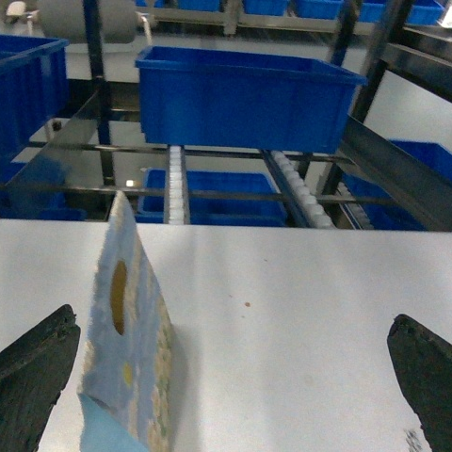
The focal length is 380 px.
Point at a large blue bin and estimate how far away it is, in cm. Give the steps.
Location: (275, 120)
Edge pixels: (140, 94), (348, 106)
Size in the image = sqrt((348 - 140)^2 + (106 - 94)^2) = 208 px
True size ≈ 43.0 cm
Distance = focal length * true size / size in the image = 380 * 43.0 / 208 = 78.6 cm
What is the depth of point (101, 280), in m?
0.18
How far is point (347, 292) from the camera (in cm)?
38.8
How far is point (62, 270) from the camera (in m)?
0.38
